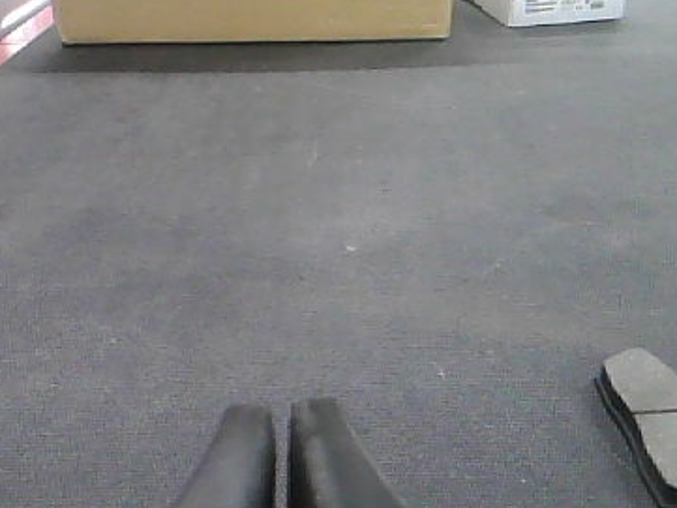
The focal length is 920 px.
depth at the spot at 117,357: 18 in
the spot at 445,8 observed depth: 41 in
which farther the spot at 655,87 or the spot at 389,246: the spot at 655,87
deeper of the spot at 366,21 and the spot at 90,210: the spot at 366,21
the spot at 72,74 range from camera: 38 in
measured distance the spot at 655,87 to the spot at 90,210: 21 in
